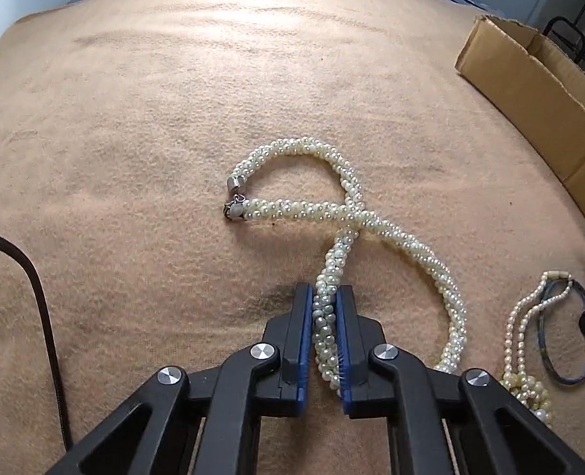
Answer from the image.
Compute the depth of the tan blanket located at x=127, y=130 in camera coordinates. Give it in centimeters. 15.5 cm or so.
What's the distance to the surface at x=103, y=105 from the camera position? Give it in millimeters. It's 164 mm away.
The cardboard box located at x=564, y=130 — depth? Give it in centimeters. Approximately 14.6 cm.
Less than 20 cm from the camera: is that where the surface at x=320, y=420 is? Yep
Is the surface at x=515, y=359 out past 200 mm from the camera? Nope
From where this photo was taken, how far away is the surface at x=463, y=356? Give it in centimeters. About 11.4 cm.
